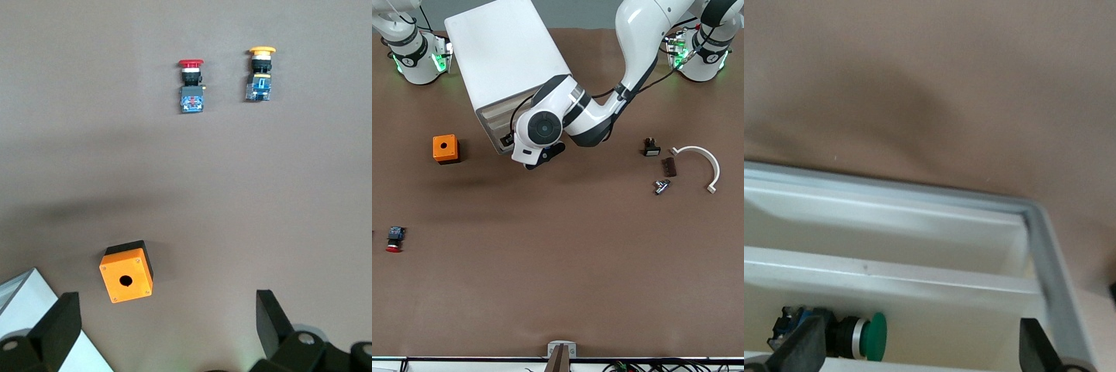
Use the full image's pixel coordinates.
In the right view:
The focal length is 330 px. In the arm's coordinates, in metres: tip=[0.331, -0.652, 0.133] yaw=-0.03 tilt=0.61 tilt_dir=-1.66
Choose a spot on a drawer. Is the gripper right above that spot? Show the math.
Drawer: pixel (864, 284)
Where the gripper would land: (936, 173)
Gap right in the picture ≈ -0.045 m
Gap up in the picture ≈ -0.028 m
Picture right, in the arm's axes = (cos(yaw), sin(yaw)) = (cos(-0.03), sin(-0.03)) = (1.000, -0.030)
Picture up, in the arm's axes = (-sin(yaw), cos(yaw)) = (0.030, 1.000)
Move = gap right * picture right + gap up * picture up = -0.045 * (1.000, -0.030) + (-0.028) * (0.030, 1.000) = (-0.046, -0.027) m
Goal = tip + move = (0.331, -0.652) + (-0.046, -0.027) = (0.285, -0.679) m
Length of the move = sqrt((-0.046)^2 + (-0.027)^2) = 0.053 m
Lined up (within 0.02 m)? 0.053 >= 0.02, so no
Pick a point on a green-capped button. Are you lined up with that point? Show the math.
Green-capped button: pixel (866, 336)
Where the gripper would land: (936, 173)
Gap right in the picture ≈ -0.047 m
Gap up in the picture ≈ -0.067 m
Picture right, in the arm's axes = (cos(yaw), sin(yaw)) = (cos(-0.03), sin(-0.03)) = (1.000, -0.030)
Picture up, in the arm's axes = (-sin(yaw), cos(yaw)) = (0.030, 1.000)
Move = gap right * picture right + gap up * picture up = -0.047 * (1.000, -0.030) + (-0.067) * (0.030, 1.000) = (-0.049, -0.066) m
Goal = tip + move = (0.331, -0.652) + (-0.049, -0.066) = (0.282, -0.718) m
Length of the move = sqrt((-0.049)^2 + (-0.066)^2) = 0.082 m
Lined up (within 0.02 m)? 0.082 >= 0.02, so no
